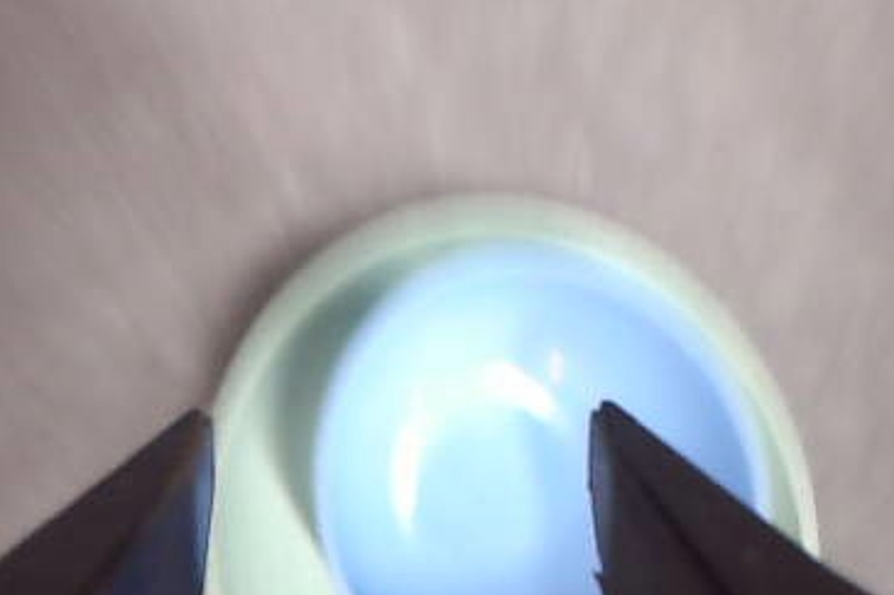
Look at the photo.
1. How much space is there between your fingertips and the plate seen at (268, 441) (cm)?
24.1 centimetres in a straight line.
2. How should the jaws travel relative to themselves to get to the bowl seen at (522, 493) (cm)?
3.8 centimetres right, 16.0 centimetres down and 20.6 centimetres forward to reach the bowl seen at (522, 493).
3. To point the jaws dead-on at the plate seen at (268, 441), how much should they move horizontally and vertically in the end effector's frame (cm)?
To line the gripper up with the plate seen at (268, 441) in its own frame, it should move 4.5 centimetres left and 13.3 centimetres down.
